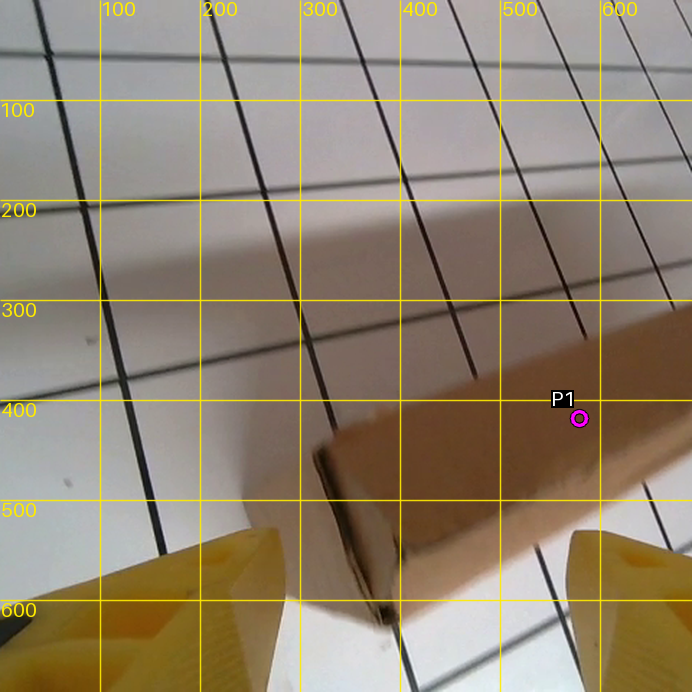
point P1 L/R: Right
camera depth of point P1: 6.6 inches
